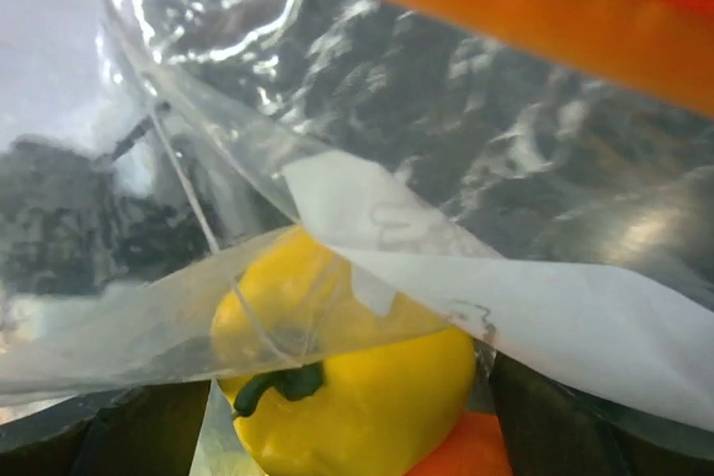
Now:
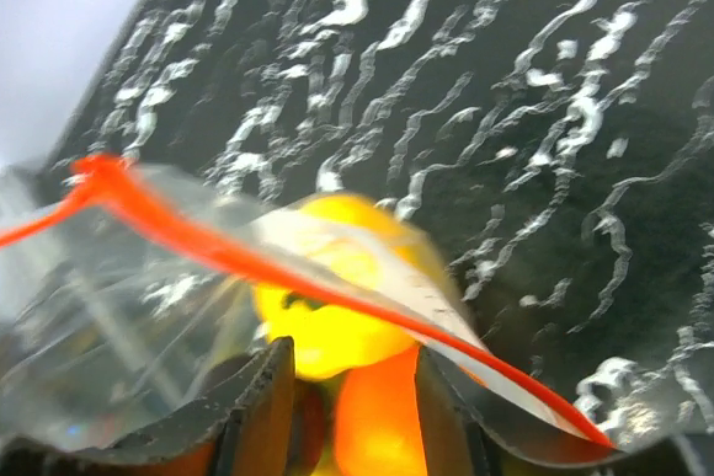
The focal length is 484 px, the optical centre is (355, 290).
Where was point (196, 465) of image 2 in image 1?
on the gripper
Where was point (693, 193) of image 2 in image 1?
out of view
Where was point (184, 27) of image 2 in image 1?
out of view
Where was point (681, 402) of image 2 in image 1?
out of view
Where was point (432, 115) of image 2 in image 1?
out of view
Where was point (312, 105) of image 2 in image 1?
out of view
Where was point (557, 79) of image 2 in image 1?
out of view
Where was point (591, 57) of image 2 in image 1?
out of view
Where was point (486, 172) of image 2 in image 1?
out of view
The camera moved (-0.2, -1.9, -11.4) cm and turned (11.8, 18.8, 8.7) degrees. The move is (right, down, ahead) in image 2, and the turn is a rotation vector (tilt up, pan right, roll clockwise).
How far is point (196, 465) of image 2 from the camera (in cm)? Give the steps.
In image 1: it moves with the camera, so can't triangulate
Estimated depth ~ 6.5 cm
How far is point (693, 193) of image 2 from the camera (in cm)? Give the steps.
In image 1: out of view, so can't triangulate
Estimated depth ~ 24.0 cm
